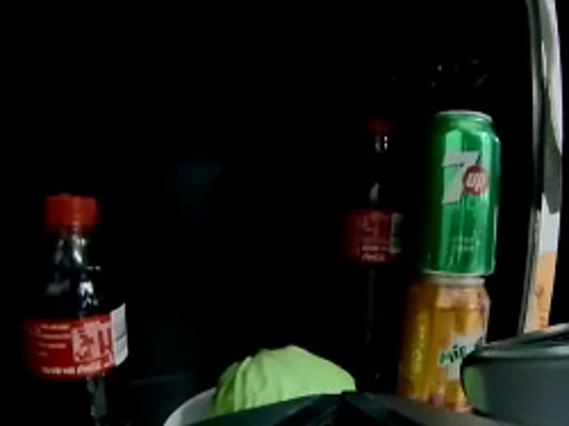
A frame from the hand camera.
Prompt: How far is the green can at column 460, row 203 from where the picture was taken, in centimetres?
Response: Its depth is about 20.5 centimetres.

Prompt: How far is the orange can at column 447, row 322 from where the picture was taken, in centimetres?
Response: Its depth is about 21.1 centimetres.

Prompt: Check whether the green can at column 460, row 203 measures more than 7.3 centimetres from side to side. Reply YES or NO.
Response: NO.

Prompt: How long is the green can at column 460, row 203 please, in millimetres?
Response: It measures roughly 102 millimetres.

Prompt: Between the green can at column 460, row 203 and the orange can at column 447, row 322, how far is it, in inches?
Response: Roughly 3.0 inches.

